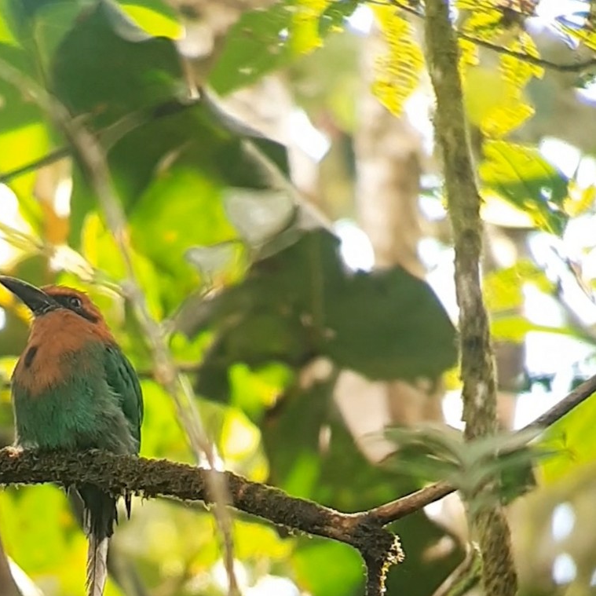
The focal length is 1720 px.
Input: Let me know the length of the large green leaf near (329,319). Answer in a sentence.
Output: Based on the photo, the length of the large green leaf near (329,319) is estimated at 23 cm.
Input: Which has the larger distance to the camera, the motmot near (77,404) or the thin twig near (184,490)? Answer in a sentence.
Output: In terms of distance to the camera, between the motmot near (77,404) and the thin twig near (184,490) the larger belongs to the motmot.
Input: Determine the distance from the thin twig near (184,490) to the motmot near (77,404). Answer in a sentence.
Output: A string stretched from the thin twig near (184,490) to the motmot near (77,404) would measure 34 cm.
